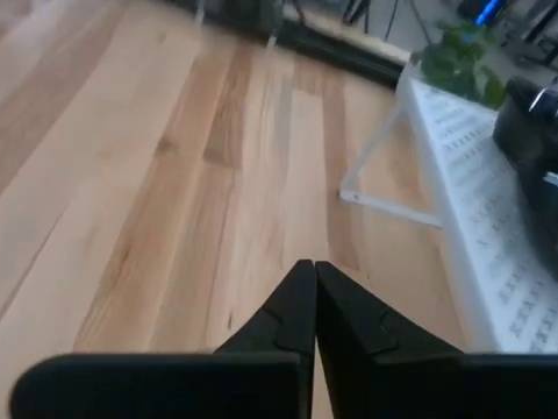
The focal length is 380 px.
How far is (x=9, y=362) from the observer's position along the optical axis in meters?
0.212

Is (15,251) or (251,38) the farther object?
(251,38)

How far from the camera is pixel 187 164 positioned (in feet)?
1.168

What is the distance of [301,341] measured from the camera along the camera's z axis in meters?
0.062

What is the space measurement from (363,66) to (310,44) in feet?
0.298

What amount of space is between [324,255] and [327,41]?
0.404m

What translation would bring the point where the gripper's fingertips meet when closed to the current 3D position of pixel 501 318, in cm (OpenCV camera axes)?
(9.3, 3.1, 6.5)

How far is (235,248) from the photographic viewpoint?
0.316m

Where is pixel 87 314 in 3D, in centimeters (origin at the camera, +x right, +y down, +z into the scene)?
(-12.3, 6.8, 24.3)

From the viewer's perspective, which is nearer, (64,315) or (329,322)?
(329,322)

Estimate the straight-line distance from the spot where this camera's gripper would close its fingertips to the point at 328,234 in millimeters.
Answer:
257

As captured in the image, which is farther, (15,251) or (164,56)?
(164,56)

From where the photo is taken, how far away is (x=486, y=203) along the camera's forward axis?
23.3cm

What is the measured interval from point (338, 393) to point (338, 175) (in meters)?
0.361

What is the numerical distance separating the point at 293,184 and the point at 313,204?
0.097ft

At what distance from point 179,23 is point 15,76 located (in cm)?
23.6

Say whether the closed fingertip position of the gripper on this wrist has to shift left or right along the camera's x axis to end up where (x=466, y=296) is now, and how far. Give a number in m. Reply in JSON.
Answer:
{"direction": "right", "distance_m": 0.083}

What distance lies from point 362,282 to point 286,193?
112mm

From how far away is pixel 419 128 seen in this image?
275mm

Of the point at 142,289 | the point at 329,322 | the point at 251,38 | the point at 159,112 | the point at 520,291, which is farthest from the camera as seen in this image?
the point at 251,38

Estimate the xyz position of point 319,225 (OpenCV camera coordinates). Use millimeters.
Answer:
(39, 15, 367)

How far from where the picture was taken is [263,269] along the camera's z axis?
1.025 feet

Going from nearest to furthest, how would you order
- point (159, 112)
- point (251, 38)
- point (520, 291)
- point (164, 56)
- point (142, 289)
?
1. point (520, 291)
2. point (142, 289)
3. point (159, 112)
4. point (164, 56)
5. point (251, 38)

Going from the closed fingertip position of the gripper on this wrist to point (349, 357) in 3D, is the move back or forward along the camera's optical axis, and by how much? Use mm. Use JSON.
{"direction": "back", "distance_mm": 39}

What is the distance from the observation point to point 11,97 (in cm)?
33.0

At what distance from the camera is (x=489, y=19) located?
4.015 meters

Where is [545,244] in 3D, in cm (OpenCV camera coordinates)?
(14.4, 1.9, 20.3)
